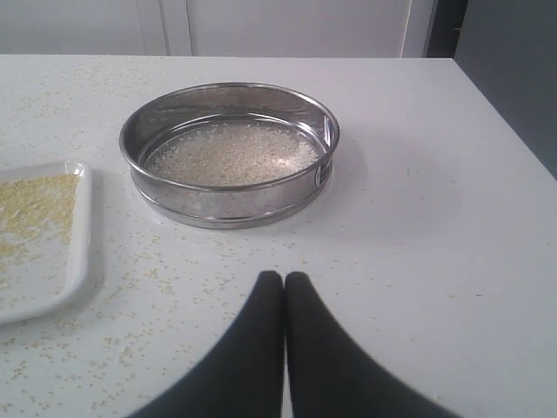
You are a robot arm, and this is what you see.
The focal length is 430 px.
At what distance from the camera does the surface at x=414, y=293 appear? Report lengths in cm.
30.8 cm
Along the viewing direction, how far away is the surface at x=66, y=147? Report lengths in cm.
45.5 cm
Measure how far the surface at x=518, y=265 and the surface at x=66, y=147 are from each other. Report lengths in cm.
43.6 cm
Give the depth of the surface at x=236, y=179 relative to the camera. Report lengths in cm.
40.1 cm
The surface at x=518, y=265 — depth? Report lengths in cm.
32.8 cm
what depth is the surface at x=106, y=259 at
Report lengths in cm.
33.0 cm
